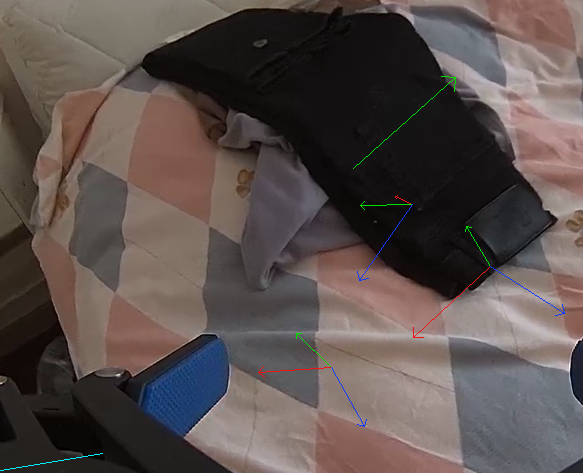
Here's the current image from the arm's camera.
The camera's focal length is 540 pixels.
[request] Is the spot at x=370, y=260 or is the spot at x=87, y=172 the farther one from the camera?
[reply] spot at x=87, y=172
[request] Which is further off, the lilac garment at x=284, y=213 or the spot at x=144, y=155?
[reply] spot at x=144, y=155
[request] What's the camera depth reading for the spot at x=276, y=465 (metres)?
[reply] 0.433
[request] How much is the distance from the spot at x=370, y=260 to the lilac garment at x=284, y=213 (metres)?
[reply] 0.098
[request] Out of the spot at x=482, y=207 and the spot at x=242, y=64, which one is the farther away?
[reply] spot at x=242, y=64
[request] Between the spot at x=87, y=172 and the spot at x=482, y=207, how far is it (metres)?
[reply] 0.514
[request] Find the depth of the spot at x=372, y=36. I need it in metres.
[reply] 0.614
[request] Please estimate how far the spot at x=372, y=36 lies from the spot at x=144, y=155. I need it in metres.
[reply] 0.311
